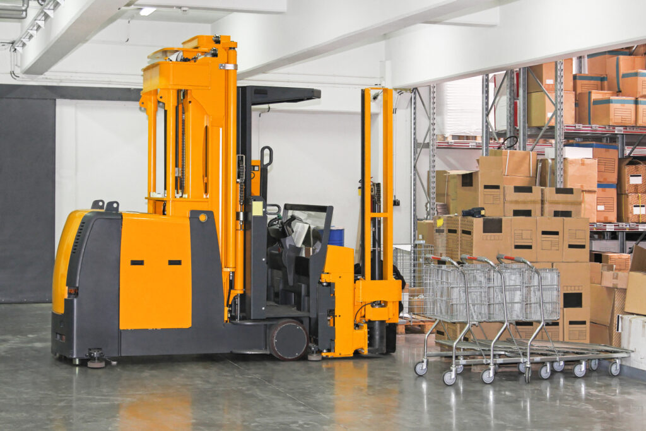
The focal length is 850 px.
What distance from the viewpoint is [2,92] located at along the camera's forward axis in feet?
41.1

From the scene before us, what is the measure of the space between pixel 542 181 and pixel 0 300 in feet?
26.2

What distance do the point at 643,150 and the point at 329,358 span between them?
729cm

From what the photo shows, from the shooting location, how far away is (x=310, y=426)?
5.96 m

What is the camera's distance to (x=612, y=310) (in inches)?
334

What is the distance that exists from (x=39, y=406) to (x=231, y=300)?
88.1 inches

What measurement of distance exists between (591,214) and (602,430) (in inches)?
208

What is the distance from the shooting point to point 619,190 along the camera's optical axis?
37.4 feet

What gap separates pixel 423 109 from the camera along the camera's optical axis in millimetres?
14781

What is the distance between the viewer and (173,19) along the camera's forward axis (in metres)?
13.2

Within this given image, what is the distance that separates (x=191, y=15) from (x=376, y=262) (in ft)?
19.5

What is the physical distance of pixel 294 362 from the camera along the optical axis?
27.1 ft

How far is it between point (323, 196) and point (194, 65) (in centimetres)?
658

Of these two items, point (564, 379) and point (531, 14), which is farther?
point (531, 14)

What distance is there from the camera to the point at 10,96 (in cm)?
1257

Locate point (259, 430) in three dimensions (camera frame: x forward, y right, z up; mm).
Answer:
(5855, -435, -1472)

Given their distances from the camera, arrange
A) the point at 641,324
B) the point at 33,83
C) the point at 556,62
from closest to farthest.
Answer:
the point at 641,324
the point at 556,62
the point at 33,83

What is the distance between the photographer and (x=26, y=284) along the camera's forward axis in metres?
12.8

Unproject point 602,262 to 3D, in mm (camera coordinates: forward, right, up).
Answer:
(11109, 3643, -608)

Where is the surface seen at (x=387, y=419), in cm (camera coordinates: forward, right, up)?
(621, 47, -148)

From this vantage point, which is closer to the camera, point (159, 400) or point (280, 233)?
point (159, 400)

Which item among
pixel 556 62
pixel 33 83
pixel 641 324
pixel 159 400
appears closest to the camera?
pixel 159 400

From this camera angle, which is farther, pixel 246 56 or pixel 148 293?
pixel 246 56
